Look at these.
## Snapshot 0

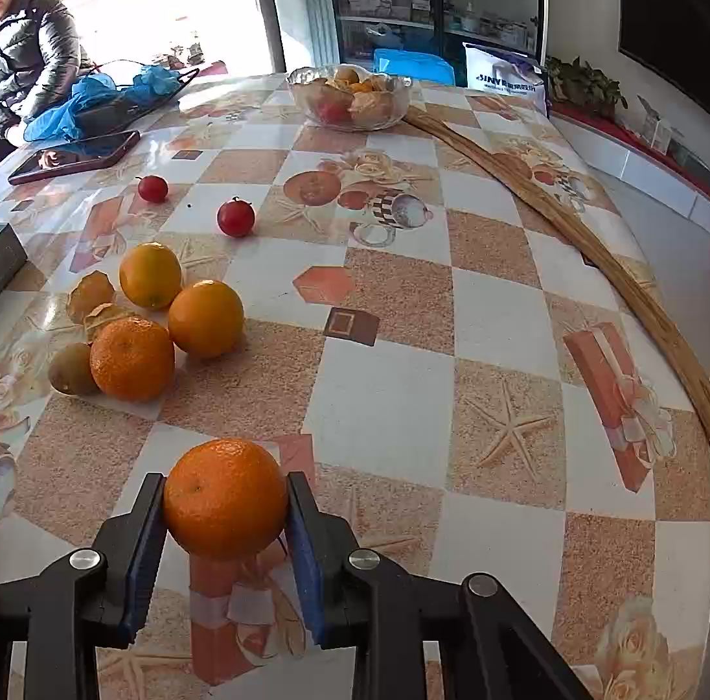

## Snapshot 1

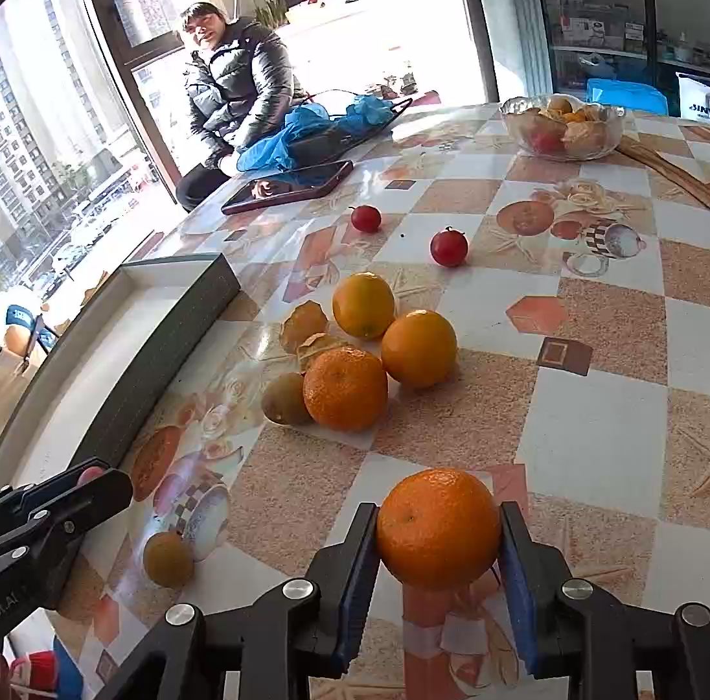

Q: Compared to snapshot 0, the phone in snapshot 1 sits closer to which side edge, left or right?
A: right
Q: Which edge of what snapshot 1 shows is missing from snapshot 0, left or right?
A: left
